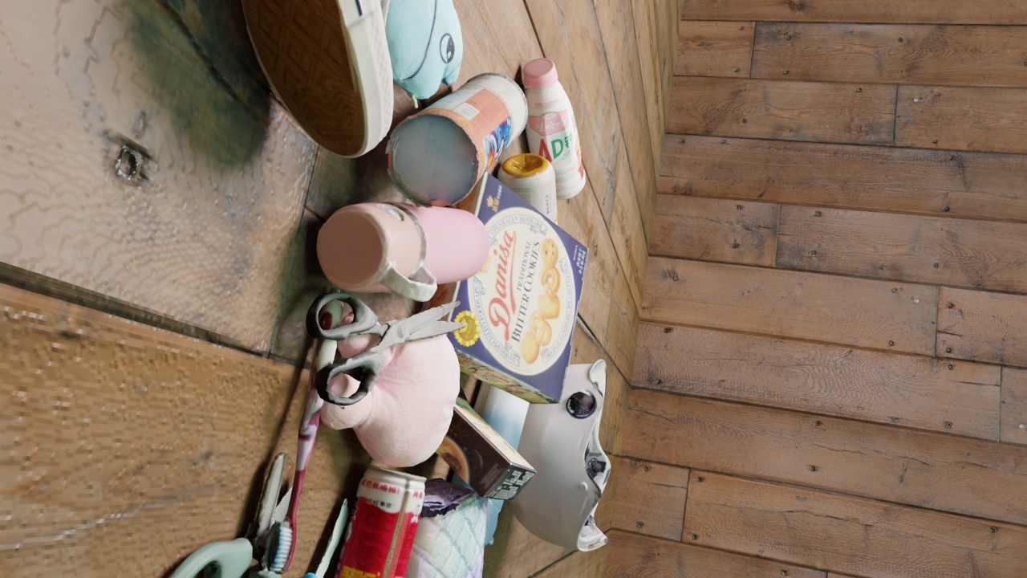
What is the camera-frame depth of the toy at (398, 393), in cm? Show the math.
Edges: (323, 403), (456, 402)
Real size across the line of sight ~ 10.4 cm
Size in pixels = sqrt((456 - 323)**2 + (403 - 402)**2) = 133 px
Focal length ~ 740 px
Distance = focal length * real size / size in pixels = 740 * 10.4 / 133 = 57.9 cm
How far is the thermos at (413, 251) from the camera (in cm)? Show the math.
Edges: (317, 243), (487, 259)
Real size across the line of sight ~ 13.1 cm
Size in pixels = sqrt((487 - 317)**2 + (259 - 243)**2) = 171 px
Distance = focal length * real size / size in pixels = 740 * 13.1 / 171 = 56.7 cm
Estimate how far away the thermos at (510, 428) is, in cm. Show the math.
Edges: (523, 399), (486, 545)
Real size across the line of sight ~ 17.2 cm
Size in pixels = sqrt((523 - 486)**2 + (545 - 399)**2) = 151 px
Distance = focal length * real size / size in pixels = 740 * 17.2 / 151 = 84.3 cm
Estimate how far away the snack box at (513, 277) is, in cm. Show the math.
Edges: (530, 204), (478, 380)
Real size across the line of sight ~ 18.6 cm
Size in pixels = sqrt((530 - 478)**2 + (380 - 204)**2) = 184 px
Distance = focal length * real size / size in pixels = 740 * 18.6 / 184 = 74.8 cm
